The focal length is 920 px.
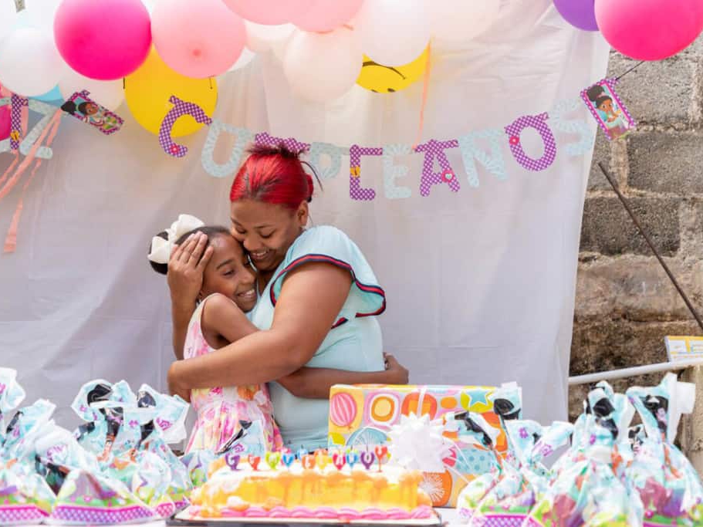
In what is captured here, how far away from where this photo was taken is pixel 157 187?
8.38ft

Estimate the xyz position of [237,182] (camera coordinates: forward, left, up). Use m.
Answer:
(2.18, 0.27, 0.19)

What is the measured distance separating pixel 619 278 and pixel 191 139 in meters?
1.37

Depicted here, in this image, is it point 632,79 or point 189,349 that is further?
point 632,79

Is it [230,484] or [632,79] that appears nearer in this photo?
[230,484]

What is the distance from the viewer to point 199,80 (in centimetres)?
239

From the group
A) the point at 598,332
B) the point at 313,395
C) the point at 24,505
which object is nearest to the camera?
the point at 24,505

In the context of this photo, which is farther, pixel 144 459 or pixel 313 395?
pixel 313 395

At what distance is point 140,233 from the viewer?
2.55 m

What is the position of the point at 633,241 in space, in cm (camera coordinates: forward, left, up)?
(286, -88, 7)

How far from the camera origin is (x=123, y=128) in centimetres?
253

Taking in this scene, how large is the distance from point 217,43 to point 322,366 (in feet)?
2.51

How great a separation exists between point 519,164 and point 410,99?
0.33 m

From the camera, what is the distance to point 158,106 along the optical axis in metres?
2.38

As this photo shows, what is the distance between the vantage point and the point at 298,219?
7.29ft

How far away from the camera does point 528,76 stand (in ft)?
7.76

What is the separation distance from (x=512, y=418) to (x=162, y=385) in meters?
1.48

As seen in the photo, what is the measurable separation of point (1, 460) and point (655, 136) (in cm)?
227

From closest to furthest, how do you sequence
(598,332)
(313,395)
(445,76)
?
(313,395)
(445,76)
(598,332)

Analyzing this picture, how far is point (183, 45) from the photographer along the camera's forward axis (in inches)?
80.6

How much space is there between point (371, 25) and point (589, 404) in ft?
3.80

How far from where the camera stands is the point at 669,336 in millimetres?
2779

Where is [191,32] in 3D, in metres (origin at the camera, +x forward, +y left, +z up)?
(2.03, 0.35, 0.51)
